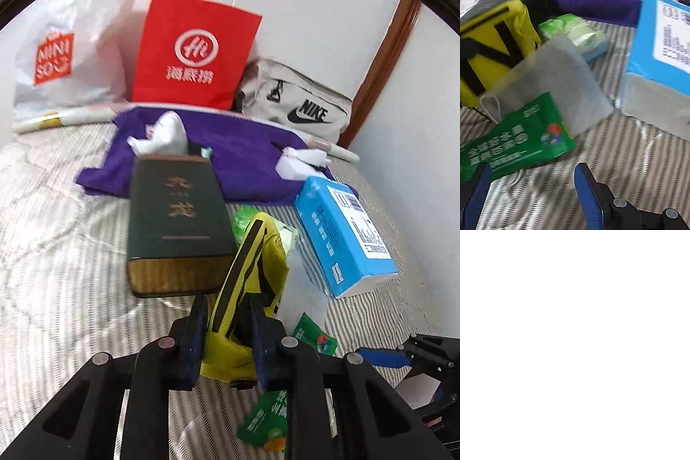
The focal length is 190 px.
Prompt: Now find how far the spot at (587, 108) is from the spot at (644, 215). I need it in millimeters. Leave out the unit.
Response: 111

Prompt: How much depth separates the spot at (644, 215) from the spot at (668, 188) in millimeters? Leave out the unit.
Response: 60

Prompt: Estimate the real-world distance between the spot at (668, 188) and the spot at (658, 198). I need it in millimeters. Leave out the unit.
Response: 13

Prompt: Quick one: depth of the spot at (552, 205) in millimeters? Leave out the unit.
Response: 135

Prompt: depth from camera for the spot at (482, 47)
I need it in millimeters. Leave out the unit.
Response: 140

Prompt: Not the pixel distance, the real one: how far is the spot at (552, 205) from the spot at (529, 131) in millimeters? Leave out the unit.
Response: 65

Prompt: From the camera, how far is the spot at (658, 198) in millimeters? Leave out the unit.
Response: 134

